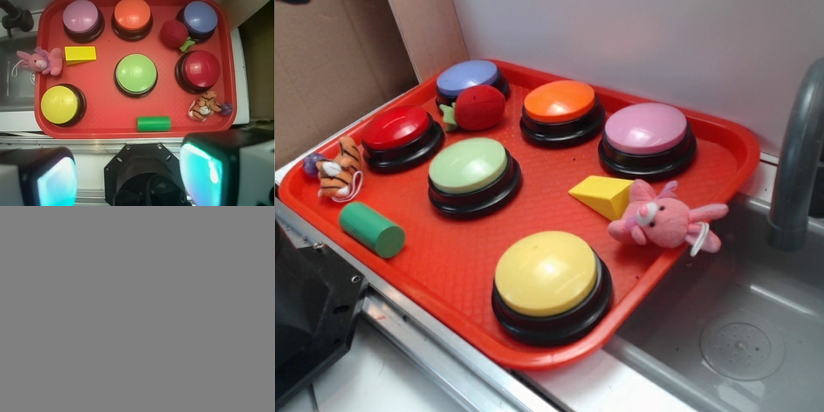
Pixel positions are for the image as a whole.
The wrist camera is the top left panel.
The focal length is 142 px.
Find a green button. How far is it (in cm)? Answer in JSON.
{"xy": [136, 75], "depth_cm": 26.0}
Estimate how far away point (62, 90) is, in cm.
25.8
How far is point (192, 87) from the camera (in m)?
0.28
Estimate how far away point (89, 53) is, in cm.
28.9
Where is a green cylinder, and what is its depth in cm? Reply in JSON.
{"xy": [154, 124], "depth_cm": 26.2}
